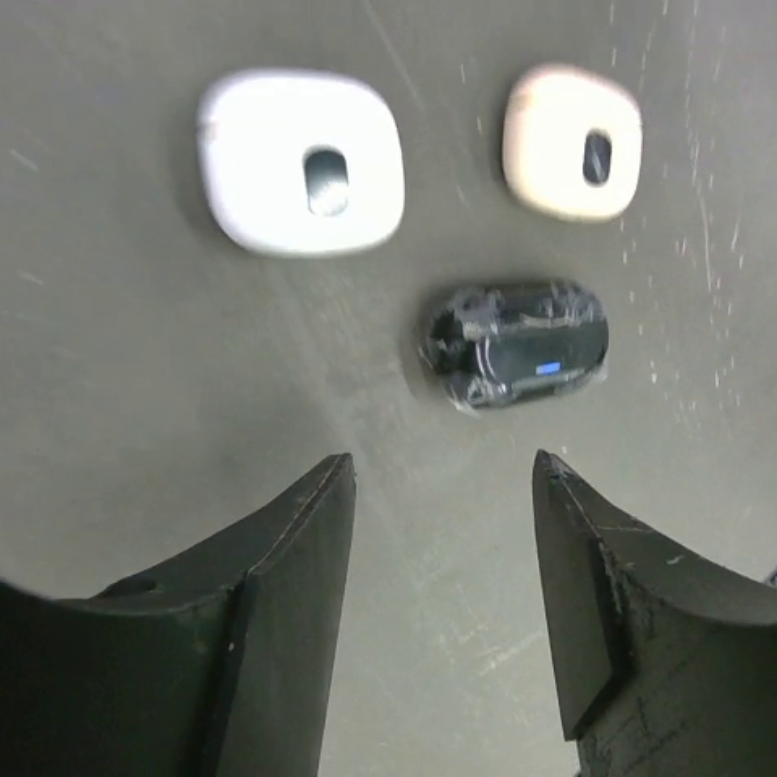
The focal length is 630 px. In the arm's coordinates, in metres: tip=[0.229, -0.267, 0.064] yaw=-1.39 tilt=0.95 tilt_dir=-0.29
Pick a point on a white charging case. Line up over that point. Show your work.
White charging case: pixel (264, 120)
Going straight down, the gripper lands at: (348, 442)
Gap right in the image ≈ -0.031 m
Gap up in the image ≈ 0.084 m
Image right, in the arm's axes = (cos(yaw), sin(yaw)) = (cos(-1.39), sin(-1.39)) = (0.180, -0.984)
Image up, in the arm's axes = (-sin(yaw), cos(yaw)) = (0.984, 0.180)
Move = gap right · image right + gap up · image up = -0.031 · (0.180, -0.984) + 0.084 · (0.984, 0.180) = (0.077, 0.046) m
New position = tip + move = (0.229, -0.267) + (0.077, 0.046) = (0.306, -0.221) m
Length of the move = √(0.077² + 0.046²) = 0.090 m
Lined up to begin with (within 0.02 m)? 0.090 ≥ 0.02, so no
